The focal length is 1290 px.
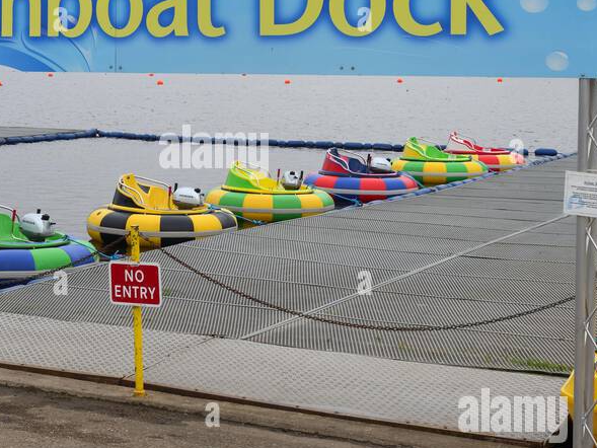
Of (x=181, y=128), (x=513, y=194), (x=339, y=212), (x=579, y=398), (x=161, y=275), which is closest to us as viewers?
(x=579, y=398)

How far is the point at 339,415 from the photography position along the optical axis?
32.9ft

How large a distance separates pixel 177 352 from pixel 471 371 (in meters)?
2.68

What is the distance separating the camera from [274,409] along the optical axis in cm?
1021

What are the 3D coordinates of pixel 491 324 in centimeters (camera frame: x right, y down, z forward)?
(202, 106, 1377)

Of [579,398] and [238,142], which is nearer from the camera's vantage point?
[579,398]

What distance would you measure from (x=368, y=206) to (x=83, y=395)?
591 inches

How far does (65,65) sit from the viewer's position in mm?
10638

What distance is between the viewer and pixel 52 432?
9098mm

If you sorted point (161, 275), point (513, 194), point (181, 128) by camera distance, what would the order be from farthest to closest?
point (181, 128)
point (513, 194)
point (161, 275)

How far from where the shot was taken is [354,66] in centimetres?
949

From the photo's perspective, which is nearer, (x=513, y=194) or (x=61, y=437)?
(x=61, y=437)

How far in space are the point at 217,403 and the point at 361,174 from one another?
22.1 m

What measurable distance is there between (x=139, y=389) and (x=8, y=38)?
317 cm

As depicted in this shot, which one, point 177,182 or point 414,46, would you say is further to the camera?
point 177,182

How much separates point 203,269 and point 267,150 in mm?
38151

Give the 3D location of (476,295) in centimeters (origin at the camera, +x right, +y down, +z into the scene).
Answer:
(214, 86, 1574)

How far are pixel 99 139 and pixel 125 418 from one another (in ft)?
168

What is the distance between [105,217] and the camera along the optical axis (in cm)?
2408

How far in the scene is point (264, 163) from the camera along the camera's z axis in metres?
49.3

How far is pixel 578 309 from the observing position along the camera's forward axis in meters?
8.38

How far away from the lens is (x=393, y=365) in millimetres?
11638

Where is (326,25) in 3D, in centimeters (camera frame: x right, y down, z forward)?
(21, -148, 963)
